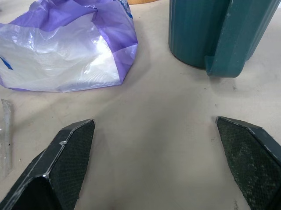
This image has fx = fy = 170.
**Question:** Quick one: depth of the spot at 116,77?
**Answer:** about 0.123 m

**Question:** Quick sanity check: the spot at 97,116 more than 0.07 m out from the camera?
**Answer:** yep

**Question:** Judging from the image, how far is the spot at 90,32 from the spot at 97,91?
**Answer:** about 0.042 m

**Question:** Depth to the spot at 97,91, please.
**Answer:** about 0.131 m

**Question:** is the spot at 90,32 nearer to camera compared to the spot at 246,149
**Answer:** nope

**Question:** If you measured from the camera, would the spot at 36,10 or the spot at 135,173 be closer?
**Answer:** the spot at 135,173

